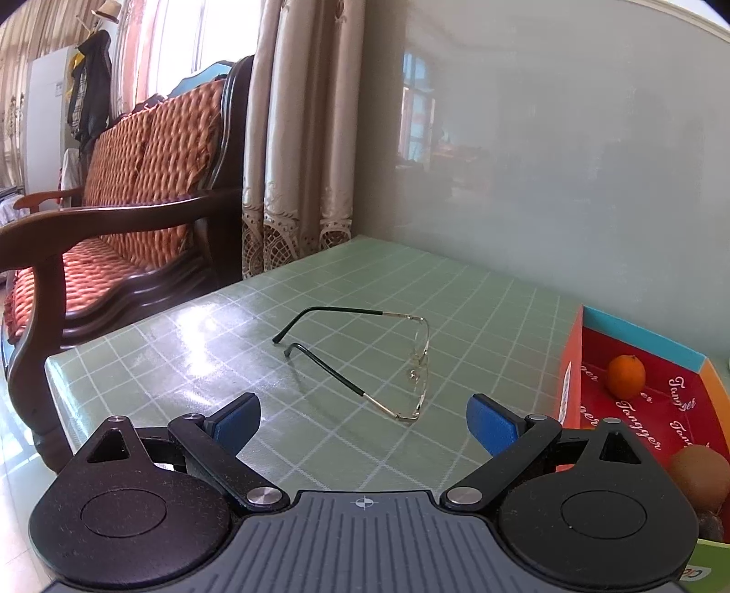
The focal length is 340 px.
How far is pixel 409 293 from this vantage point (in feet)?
1.32

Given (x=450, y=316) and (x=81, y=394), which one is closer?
(x=81, y=394)

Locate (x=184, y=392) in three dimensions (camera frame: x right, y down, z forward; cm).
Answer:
(-12.9, 5.5, 21.7)

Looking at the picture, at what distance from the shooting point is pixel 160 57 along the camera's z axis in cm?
108.1

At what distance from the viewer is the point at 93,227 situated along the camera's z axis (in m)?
0.39

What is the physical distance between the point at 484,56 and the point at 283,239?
475 millimetres

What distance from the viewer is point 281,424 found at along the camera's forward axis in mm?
206

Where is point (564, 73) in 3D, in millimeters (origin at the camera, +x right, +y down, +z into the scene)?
(302, -369, 352)

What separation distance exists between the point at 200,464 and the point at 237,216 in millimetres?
672

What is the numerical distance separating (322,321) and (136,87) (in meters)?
1.75

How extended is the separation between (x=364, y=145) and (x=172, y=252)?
0.48m

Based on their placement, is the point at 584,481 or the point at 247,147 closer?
the point at 584,481

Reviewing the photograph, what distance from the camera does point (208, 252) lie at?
652 mm

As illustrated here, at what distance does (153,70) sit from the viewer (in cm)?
111.9

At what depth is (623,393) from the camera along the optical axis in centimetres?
23.1

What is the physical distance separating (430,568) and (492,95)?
0.59m

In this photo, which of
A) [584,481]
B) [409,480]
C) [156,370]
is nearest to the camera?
[584,481]

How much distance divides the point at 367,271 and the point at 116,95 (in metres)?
1.80

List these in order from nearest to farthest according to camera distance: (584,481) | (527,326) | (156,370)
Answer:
(584,481)
(156,370)
(527,326)

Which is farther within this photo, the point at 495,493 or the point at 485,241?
the point at 485,241

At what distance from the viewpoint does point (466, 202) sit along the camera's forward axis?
53.1 centimetres

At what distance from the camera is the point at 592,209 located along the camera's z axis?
0.41 metres

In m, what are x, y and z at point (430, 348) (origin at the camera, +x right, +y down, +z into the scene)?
(0.058, 0.028, 0.299)
